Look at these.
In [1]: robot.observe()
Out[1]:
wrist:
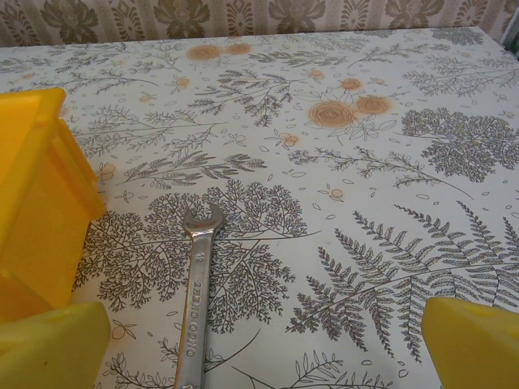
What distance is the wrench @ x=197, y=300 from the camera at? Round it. From where the picture was taken, the wrench @ x=197, y=300 is about 17 cm away.
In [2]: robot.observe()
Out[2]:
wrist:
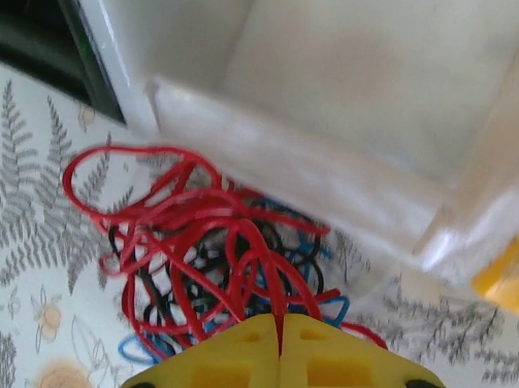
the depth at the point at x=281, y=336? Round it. The distance between the lens and the point at x=281, y=336 is 8 cm.
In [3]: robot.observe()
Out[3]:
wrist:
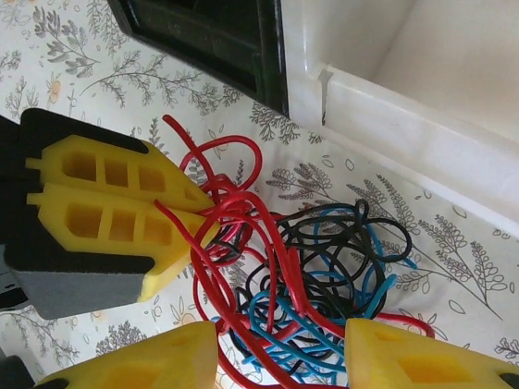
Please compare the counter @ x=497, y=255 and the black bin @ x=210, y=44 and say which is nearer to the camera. Weighing the counter @ x=497, y=255 against the black bin @ x=210, y=44 for camera distance, the nearer is the counter.
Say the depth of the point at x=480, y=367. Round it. From where the picture was taken, the point at x=480, y=367 is about 6 cm away.
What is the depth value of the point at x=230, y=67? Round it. The point at x=230, y=67 has a depth from the camera of 15 cm.
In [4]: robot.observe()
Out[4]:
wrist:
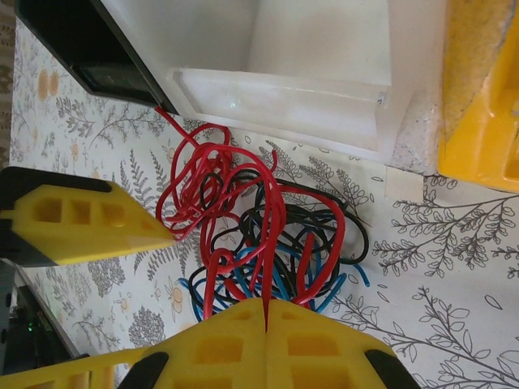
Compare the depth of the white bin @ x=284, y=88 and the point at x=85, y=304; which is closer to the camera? Looking at the white bin @ x=284, y=88 and the point at x=85, y=304, the camera sits closer to the white bin @ x=284, y=88.
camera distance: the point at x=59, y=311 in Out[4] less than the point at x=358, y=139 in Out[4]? No.
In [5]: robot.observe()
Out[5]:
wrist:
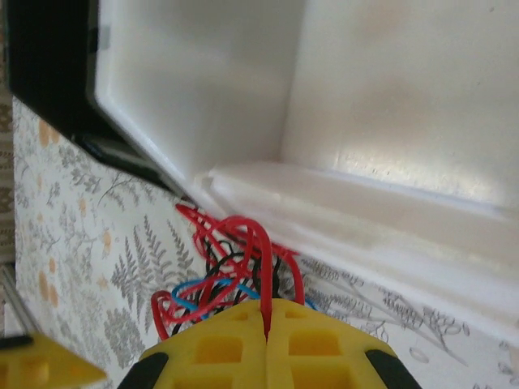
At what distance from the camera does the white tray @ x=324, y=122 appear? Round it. The white tray @ x=324, y=122 has a depth from the camera of 13 cm.
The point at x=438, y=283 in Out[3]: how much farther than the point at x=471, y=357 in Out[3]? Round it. Along the optical axis, the point at x=438, y=283 in Out[3] is offset behind the point at x=471, y=357 in Out[3] by 7 cm.
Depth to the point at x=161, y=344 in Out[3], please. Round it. The range from the camera to the point at x=161, y=344 in Out[3] is 8 cm.
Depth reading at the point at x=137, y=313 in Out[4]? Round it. The picture puts the point at x=137, y=313 in Out[4] at a depth of 26 cm.
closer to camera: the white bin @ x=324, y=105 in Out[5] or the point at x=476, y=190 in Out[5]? For the white bin @ x=324, y=105 in Out[5] versus the point at x=476, y=190 in Out[5], closer to the camera is the point at x=476, y=190 in Out[5].
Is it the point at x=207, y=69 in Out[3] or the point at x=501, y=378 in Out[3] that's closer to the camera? Of the point at x=207, y=69 in Out[3] and the point at x=501, y=378 in Out[3], nearest the camera position is the point at x=501, y=378 in Out[3].
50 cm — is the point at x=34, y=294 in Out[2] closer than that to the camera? Yes.
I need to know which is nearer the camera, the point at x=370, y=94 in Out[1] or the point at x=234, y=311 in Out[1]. Of the point at x=370, y=94 in Out[1] and the point at x=234, y=311 in Out[1], the one in front from the camera's view is the point at x=234, y=311 in Out[1].
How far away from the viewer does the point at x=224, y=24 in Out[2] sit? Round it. Relative to the camera, the point at x=224, y=24 in Out[2] sits at a depth of 15 cm.
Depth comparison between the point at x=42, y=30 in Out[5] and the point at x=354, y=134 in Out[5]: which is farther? Depth comparison of the point at x=42, y=30 in Out[5] and the point at x=354, y=134 in Out[5]: the farther is the point at x=42, y=30 in Out[5].
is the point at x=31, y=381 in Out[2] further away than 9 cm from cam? Yes.
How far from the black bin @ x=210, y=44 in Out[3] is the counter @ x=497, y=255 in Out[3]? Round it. As the crow flies, the counter @ x=497, y=255 in Out[3] to the black bin @ x=210, y=44 in Out[3] is 14 cm.
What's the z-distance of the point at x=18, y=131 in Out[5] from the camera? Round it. The point at x=18, y=131 in Out[5] appears at a camera distance of 45 cm.
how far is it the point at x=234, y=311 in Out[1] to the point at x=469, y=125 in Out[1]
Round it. The distance from the point at x=234, y=311 in Out[1] to the point at x=469, y=125 in Out[1] is 25 cm.
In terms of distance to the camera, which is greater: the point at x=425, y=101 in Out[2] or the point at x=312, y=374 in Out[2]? As for the point at x=425, y=101 in Out[2] and the point at x=312, y=374 in Out[2], the farther away is the point at x=425, y=101 in Out[2].
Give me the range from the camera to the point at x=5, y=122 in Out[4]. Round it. The picture puts the point at x=5, y=122 in Out[4] at a depth of 56 cm.
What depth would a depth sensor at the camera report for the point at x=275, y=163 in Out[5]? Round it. As far as I can tell, the point at x=275, y=163 in Out[5] is 14 cm from the camera.
